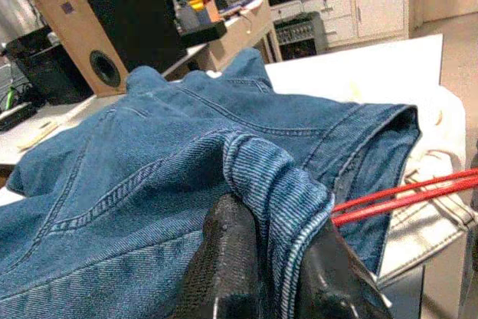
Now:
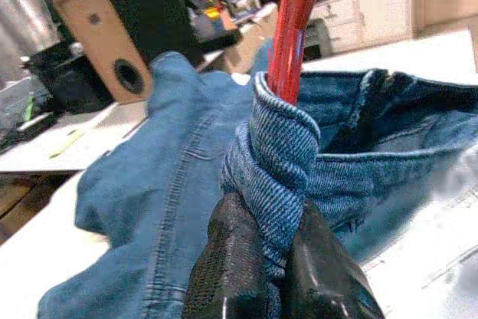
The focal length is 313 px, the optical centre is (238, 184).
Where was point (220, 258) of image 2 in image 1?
on the gripper
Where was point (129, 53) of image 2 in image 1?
[104, 45]
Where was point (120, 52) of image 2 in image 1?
[96, 43]
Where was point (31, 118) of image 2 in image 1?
[9, 107]
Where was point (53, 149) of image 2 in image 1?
[26, 142]
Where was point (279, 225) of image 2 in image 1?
moved
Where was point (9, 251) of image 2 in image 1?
out of view
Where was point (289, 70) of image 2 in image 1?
moved
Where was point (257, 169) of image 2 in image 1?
moved
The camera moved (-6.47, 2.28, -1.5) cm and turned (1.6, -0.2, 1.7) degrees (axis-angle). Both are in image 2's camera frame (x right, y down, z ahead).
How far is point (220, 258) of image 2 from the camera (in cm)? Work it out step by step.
Same point in image 1: it moves with the camera, so can't triangulate
Depth by eye ≈ 6.2 cm
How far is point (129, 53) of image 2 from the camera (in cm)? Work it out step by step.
Same point in image 1: (104, 45)
Lens distortion: small
Without the rotation = (104, 45) rotated by (-1.6, 0.2, -1.7) degrees = (103, 59)
Parallax in x = 103 - 129 = -26 px
Pixels from centre = 103 - 238 = -135 px
Depth = (focal length · move right - pixels from centre · move ahead) / parallax = (313 · (-6.47) - (-135) · (-1.5)) / (-26) = (-2025.11 - 202.5) / (-26) = -2227.61 / (-26) = 85.7 cm
